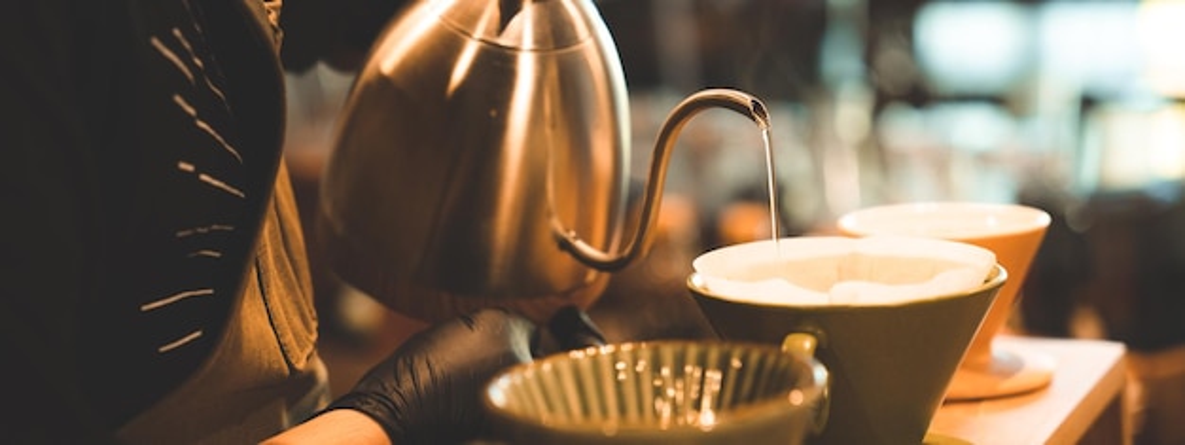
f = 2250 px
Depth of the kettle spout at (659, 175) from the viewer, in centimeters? ~96.8 cm.
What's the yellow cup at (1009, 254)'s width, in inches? ~3.7 in.
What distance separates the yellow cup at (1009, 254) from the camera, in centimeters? ~99.2 cm.
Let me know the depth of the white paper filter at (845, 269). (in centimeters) ~91.3 cm.
